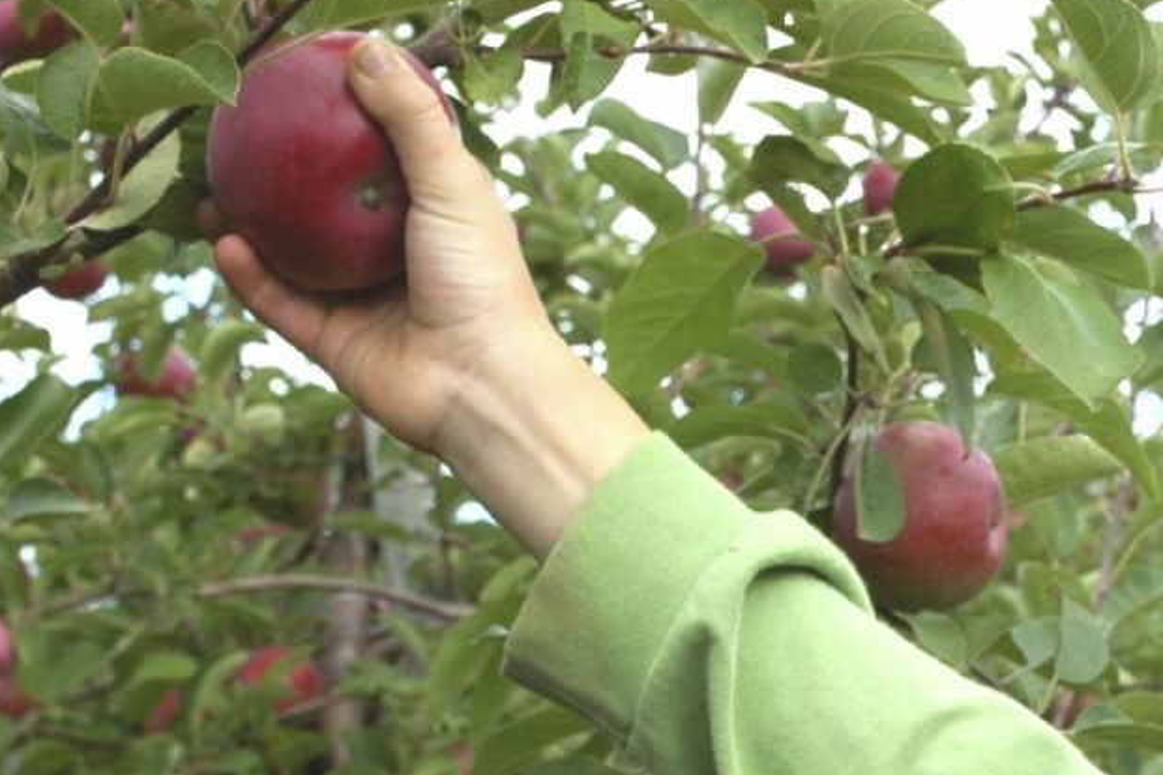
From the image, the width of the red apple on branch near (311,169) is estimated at 8 cm.
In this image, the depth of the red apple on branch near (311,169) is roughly 101 cm.
